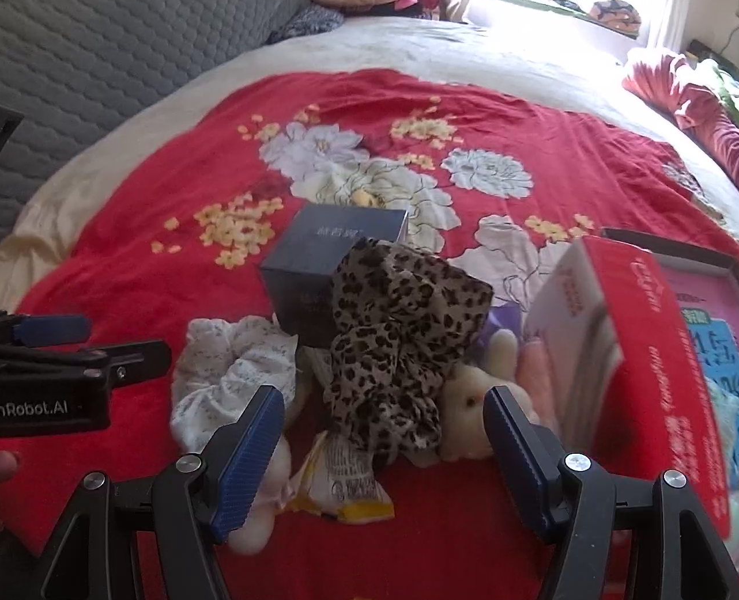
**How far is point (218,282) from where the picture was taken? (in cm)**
About 26.4 centimetres.

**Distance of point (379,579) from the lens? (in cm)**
Approximately 14.1 centimetres.

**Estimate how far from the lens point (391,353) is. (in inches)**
Somewhere near 6.6 inches.

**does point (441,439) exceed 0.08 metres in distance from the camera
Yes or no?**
yes

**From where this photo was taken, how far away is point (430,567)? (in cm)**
Around 14.3 centimetres.

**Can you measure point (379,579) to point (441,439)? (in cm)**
Around 8.4 centimetres.

